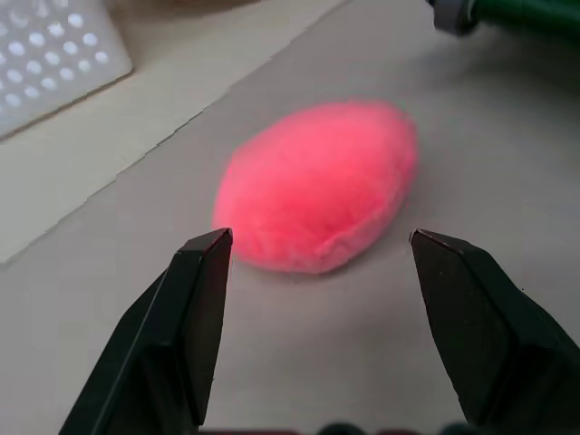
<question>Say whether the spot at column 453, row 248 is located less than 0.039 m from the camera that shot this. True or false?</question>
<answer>False</answer>
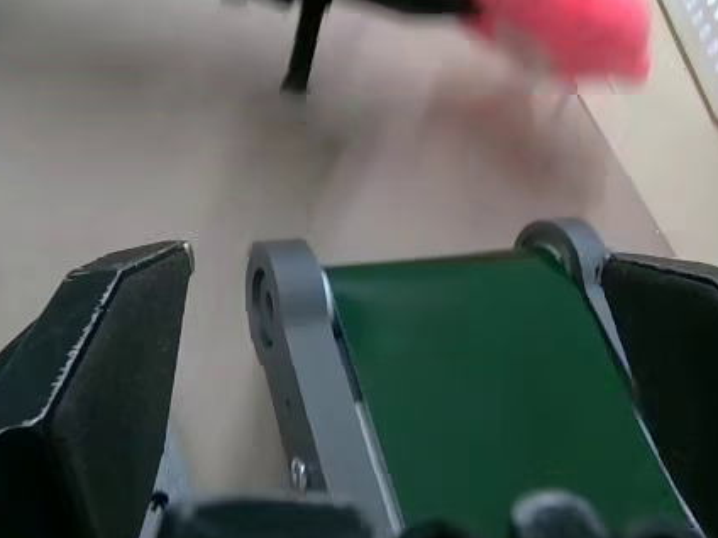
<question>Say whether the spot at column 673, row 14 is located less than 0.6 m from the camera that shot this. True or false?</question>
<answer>True</answer>
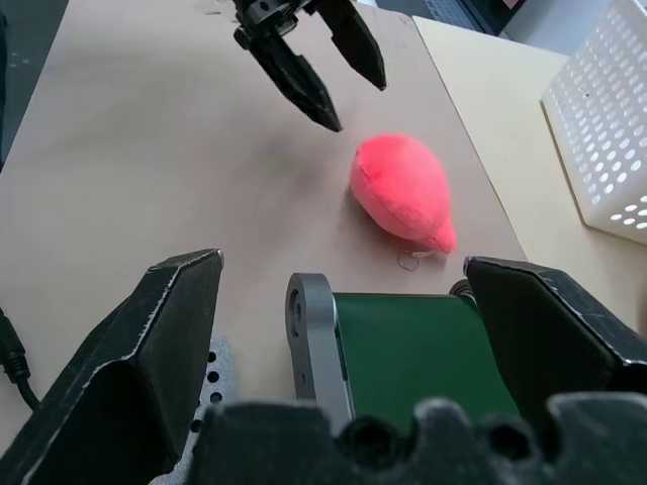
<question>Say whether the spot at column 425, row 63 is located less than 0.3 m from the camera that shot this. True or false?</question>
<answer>False</answer>
